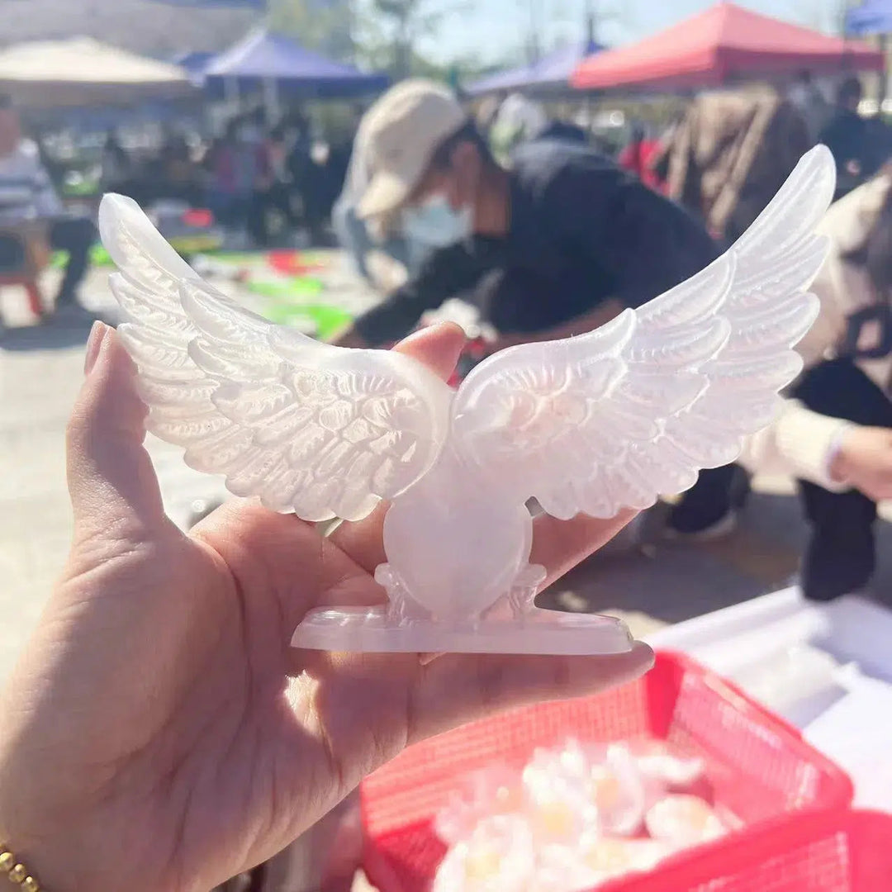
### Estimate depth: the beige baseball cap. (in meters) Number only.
1.91

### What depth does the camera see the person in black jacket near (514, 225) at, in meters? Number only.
1.94

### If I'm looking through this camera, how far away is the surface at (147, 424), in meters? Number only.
1.33

